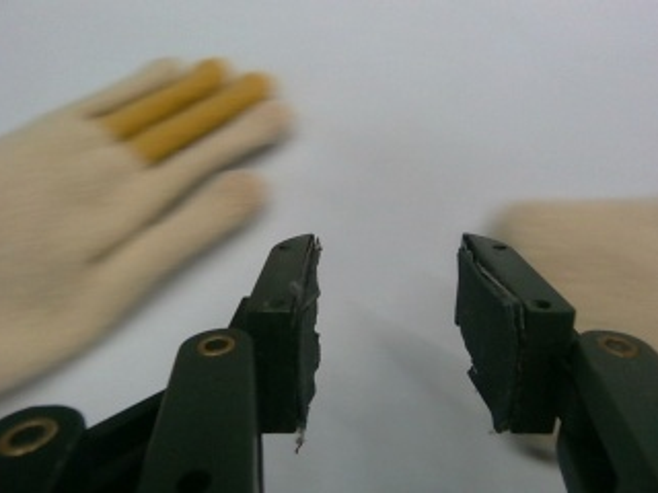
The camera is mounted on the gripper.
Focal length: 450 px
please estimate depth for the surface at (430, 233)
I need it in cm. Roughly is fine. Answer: About 16cm.
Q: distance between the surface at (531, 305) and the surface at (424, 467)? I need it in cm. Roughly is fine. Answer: About 7cm.
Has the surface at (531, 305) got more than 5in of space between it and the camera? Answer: No.
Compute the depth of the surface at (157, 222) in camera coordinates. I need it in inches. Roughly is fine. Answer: About 7in.
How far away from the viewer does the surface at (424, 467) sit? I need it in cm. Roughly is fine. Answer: About 12cm.
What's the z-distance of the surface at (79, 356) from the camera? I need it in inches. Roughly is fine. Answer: About 6in.
